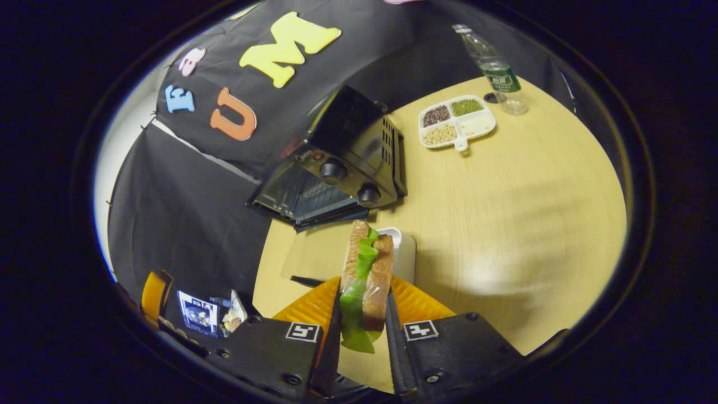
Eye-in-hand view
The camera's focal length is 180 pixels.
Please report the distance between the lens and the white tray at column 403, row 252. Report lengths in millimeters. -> Roughly 220 mm.
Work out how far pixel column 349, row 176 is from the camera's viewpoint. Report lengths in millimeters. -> Roughly 248 mm.
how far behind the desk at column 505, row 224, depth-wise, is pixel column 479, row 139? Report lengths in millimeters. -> Roughly 75 mm.
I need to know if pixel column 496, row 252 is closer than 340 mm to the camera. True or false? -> True.
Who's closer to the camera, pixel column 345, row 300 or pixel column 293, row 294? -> Pixel column 345, row 300.
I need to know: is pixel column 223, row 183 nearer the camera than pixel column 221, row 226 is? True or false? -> True.
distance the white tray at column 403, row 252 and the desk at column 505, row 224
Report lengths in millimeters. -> Roughly 142 mm.
